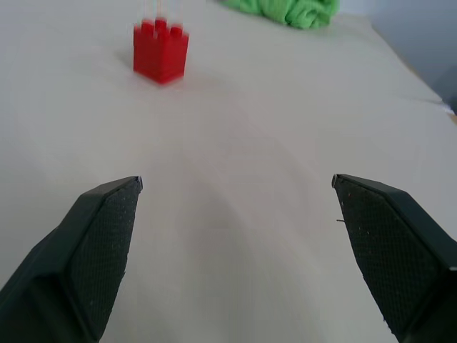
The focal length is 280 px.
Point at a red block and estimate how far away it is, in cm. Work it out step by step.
Pixel: (159, 44)
Edges: (134, 51), (186, 51)
Span in the image = 186 - 134 = 52 px
Physical span: about 4.7 cm
Distance from the camera = focal length * physical span / span in the image = 280 * 4.7 / 52 = 25.3 cm
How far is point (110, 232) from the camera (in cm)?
7.6
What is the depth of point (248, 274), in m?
0.130
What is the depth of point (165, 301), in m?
0.110
